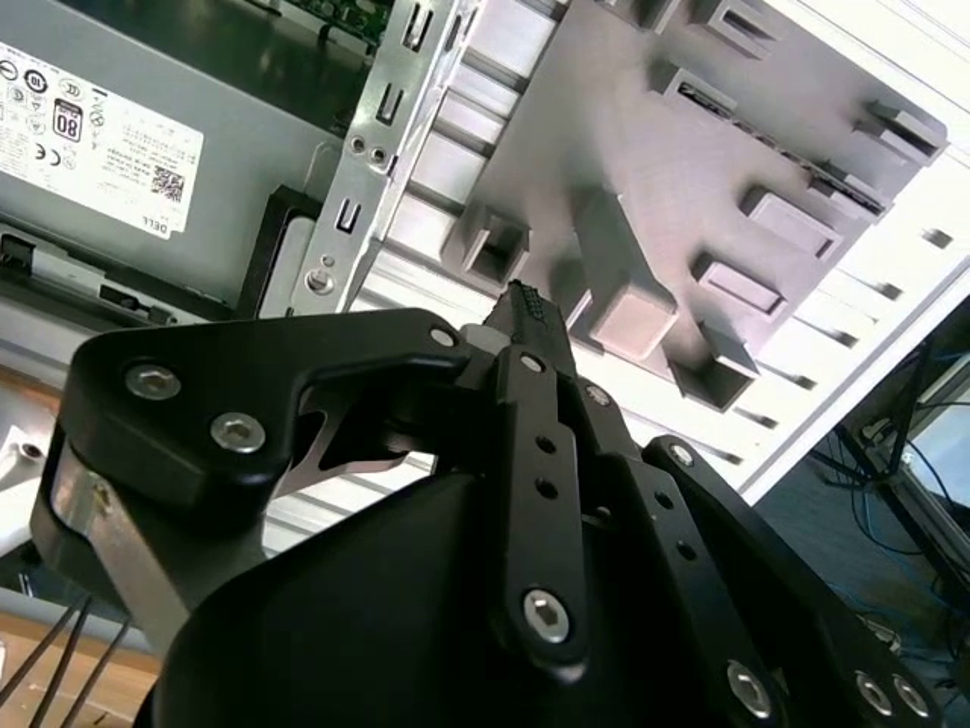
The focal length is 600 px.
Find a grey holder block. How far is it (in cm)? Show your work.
Pixel: (763, 205)
Edge pixels: (745, 196), (834, 249)
Size in pixels = √((834 − 745)² + (249 − 196)²) = 104 px
True size ≈ 6.3 cm
Distance from the camera = focal length × true size ÷ size in pixels = 600 × 6.3 ÷ 104 = 36.3 cm
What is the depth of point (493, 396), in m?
0.11
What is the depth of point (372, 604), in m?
0.07
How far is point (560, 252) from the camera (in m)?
0.37
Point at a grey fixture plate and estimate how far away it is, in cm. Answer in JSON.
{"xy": [591, 128], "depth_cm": 33.2}
